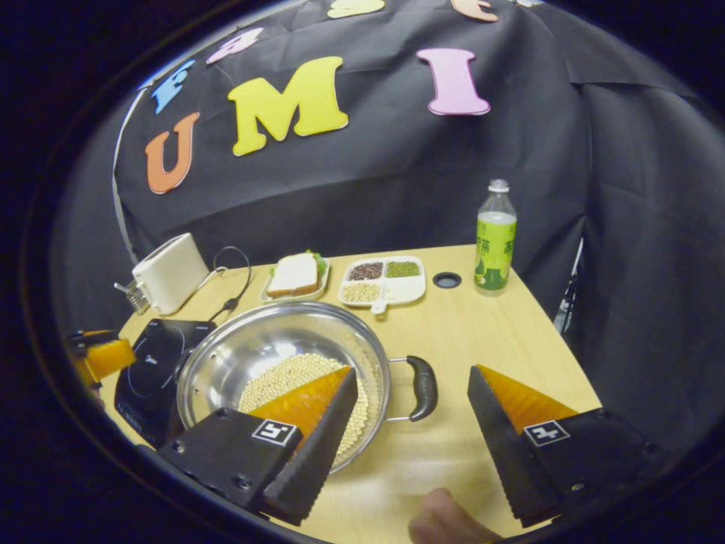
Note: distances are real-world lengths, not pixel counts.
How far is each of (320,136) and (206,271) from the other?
56.1 centimetres

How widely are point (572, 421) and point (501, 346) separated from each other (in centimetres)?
24.6

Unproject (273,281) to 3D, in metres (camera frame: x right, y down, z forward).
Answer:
(-0.190, 0.021, 0.492)

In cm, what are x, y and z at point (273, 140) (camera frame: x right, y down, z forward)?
(-27.9, -42.1, 56.8)

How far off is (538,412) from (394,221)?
2.081 feet

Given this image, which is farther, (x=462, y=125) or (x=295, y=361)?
(x=462, y=125)

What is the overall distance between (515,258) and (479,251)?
0.405 m

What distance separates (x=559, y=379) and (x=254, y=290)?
2.004 feet

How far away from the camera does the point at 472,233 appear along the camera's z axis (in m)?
0.643

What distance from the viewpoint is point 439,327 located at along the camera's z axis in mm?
330

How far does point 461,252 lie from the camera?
50.9cm

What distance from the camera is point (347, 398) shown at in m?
0.119

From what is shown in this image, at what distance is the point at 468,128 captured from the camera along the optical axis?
489mm

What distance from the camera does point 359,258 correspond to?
1.941 feet

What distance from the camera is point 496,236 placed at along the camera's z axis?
30.4 cm

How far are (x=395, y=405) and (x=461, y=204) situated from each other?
1.917 ft

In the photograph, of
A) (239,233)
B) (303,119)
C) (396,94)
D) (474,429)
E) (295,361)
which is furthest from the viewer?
(239,233)

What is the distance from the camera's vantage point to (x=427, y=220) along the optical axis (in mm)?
647

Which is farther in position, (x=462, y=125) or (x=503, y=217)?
(x=462, y=125)

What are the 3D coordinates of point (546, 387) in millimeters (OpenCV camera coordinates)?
(204, 154, 189)

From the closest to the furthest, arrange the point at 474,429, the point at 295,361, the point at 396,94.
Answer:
1. the point at 474,429
2. the point at 295,361
3. the point at 396,94

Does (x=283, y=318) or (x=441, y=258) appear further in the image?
(x=441, y=258)

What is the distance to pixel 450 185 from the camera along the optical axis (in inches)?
23.01
